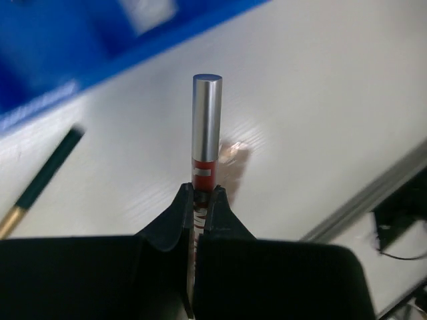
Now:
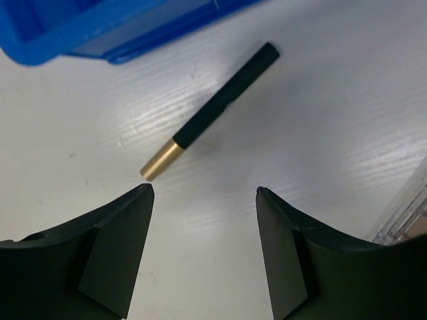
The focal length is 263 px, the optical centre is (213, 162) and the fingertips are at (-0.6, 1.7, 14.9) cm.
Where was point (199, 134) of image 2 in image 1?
[36, 198]
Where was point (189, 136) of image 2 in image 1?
[29, 200]
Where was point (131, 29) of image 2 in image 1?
out of view
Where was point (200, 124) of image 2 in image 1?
[36, 190]
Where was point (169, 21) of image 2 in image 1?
out of view
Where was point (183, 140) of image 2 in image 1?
[24, 205]
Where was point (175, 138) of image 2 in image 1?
[17, 203]
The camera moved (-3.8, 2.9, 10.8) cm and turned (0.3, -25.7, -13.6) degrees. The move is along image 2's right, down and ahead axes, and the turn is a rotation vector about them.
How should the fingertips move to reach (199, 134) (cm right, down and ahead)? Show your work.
In image 1: (36, 198)
Lens distortion: small
Without the rotation = (36, 198) rotated by (-0.3, 25.7, 13.6) degrees = (171, 170)
Parallax in y = 170 − 134 = 36 px
Pixels from centre = 170 − 162 = 8 px
Depth = (focal length × move down − pixels from centre × move ahead) / parallax = (263 × 2.9 − 8 × 10.8) / 36 = (762.7 − 86.4) / 36 = 676.3 / 36 = 18.8 cm
Right of the camera = (x − centre x) × depth / focal length = (199 − 213) × 18.8 / 263 = -1.0 cm
Down from the camera = (y − centre y) × depth / focal length = (134 − 162) × 18.8 / 263 = -2.0 cm
Offset = (right, down, depth) − fingertips = (-1.0, -2.0, 18.8) − (-0.6, 1.7, 14.9) = (-0.4, -3.7, 3.9) cm
Between the fingers? no
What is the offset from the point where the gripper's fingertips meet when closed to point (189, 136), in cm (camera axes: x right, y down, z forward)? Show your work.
In image 1: (29, 200)
Lens distortion: small
Without the rotation = (29, 200) rotated by (-0.3, 25.7, 13.6) degrees = (166, 171)
Parallax in y = 171 − 136 = 35 px
Pixels from centre = 171 − 162 = 9 px
Depth = (focal length × move down − pixels from centre × move ahead) / parallax = (263 × 2.9 − 9 × 10.8) / 35 = (762.7 − 97.2) / 35 = 665.5 / 35 = 19.0 cm
Right of the camera = (x − centre x) × depth / focal length = (189 − 213) × 19.0 / 263 = -1.7 cm
Down from the camera = (y − centre y) × depth / focal length = (136 − 162) × 19.0 / 263 = -1.9 cm
Offset = (right, down, depth) − fingertips = (-1.7, -1.9, 19.0) − (-0.6, 1.7, 14.9) = (-1.1, -3.6, 4.1) cm
Between the fingers? no
